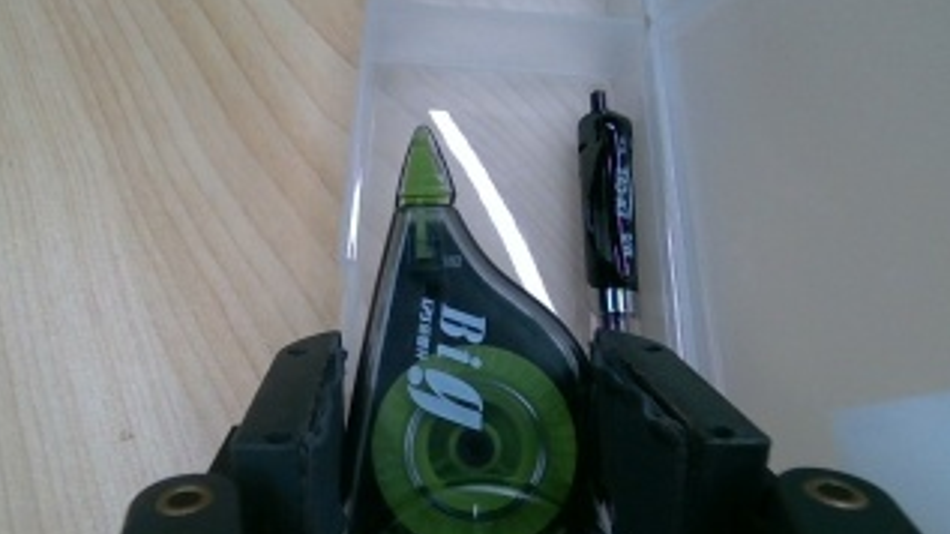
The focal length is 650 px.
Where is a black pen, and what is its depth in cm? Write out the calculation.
Pixel: (606, 202)
Opposite edges: (581, 211), (632, 208)
Span in pixels = sqrt((632 - 581)^2 + (211 - 208)^2) = 51 px
True span ≈ 1.2 cm
Depth = focal length * true span / span in pixels = 650 * 1.2 / 51 = 15.3 cm
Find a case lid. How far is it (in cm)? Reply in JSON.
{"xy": [858, 202], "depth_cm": 17.1}
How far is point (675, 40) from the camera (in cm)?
18.8
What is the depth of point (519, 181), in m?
0.169
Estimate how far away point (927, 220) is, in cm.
16.9
